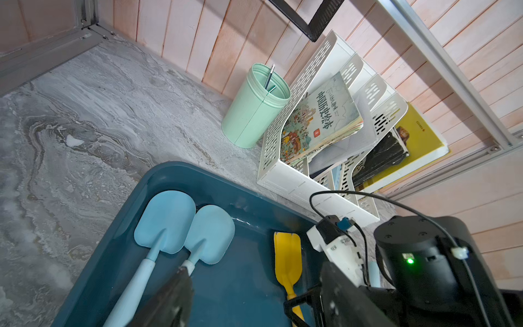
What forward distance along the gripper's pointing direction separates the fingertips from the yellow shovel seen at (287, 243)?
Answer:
19.0 cm
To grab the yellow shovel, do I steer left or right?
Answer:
right
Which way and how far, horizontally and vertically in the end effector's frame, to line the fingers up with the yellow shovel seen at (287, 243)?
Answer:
5.9 cm right and 19.4 cm down
